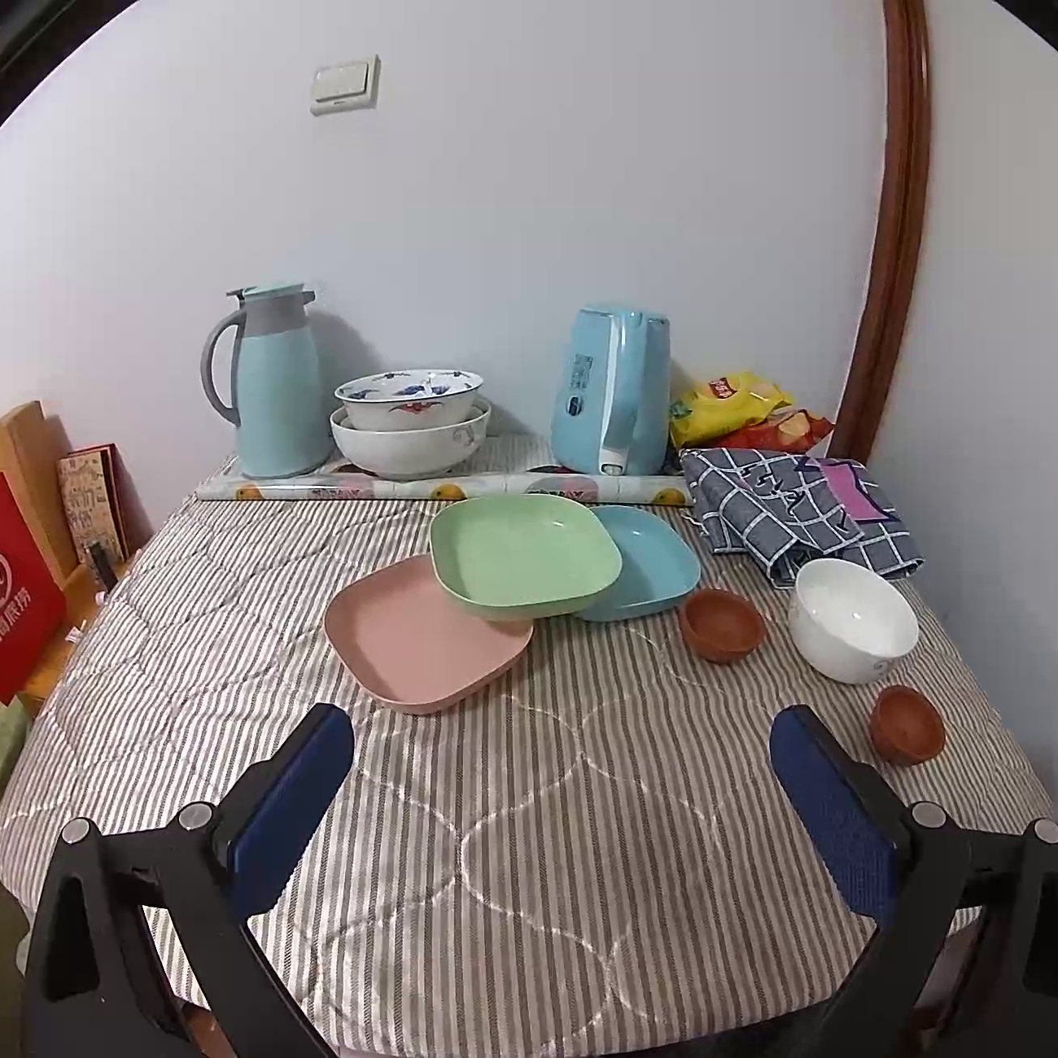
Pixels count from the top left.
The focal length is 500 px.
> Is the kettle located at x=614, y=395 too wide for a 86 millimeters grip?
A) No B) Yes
B
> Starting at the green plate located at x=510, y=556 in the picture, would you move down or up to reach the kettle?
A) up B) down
A
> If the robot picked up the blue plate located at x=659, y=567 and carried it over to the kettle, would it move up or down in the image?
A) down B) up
B
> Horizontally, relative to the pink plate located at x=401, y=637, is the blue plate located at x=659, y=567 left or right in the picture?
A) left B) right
B
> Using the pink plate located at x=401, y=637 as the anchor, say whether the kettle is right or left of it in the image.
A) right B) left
A
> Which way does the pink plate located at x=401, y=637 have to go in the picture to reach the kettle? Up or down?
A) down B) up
B
